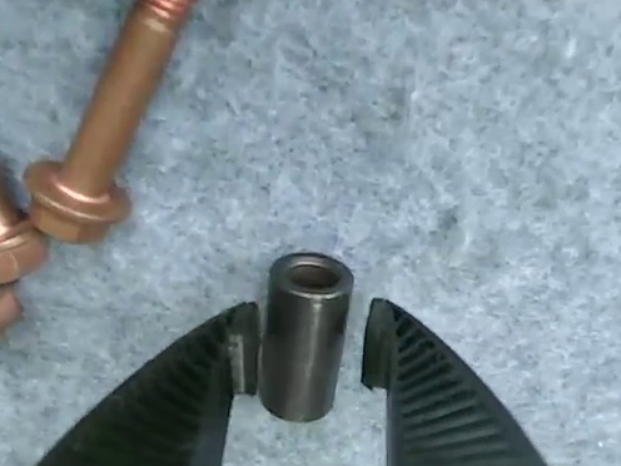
Input: distance camera the dark sleeve near <307, 365>
Tell me briefly.
Output: About 11 centimeters.
Input: how far away is the spot at <411, 79> from the camera in this shot
Tell me briefly.
Output: 11 centimeters from the camera.
Input: Is the spot at <93, 23> less than 14 centimeters from the camera? Yes or no?
Output: yes
Input: In three-dimensional space, how far apart are the spot at <411, 79> and the dark sleeve near <307, 365>? Answer in a sentence.
Output: I'd say 6 centimeters.
Input: whether the spot at <132, 46> is farther from the viewer than the spot at <125, 234>
Yes or no?
Output: no
Input: How far does the spot at <93, 23> sit from the spot at <125, 234>? Tell me briefly.
Output: About 4 centimeters.
Input: how far away is the spot at <63, 158> from the camera in this shot
Tell me briefly.
Output: 11 centimeters, roughly.
Input: Camera-to-spot at <25, 234> range? Tell me briefly.
Output: 11 centimeters or so.
